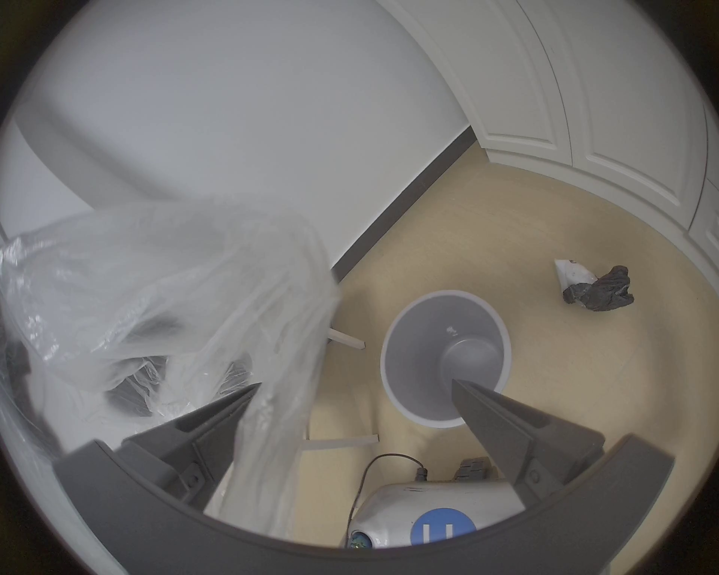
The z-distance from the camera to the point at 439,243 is 699 millimeters.
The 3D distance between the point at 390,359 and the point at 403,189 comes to 802 millimeters.
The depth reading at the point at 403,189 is 860 millimeters.
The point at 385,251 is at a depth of 906 millimeters.
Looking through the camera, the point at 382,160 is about 751 millimeters away.
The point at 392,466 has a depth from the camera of 435 millimeters.
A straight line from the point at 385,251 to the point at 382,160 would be 417 millimeters long.
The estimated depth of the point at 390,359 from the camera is 373 millimeters.
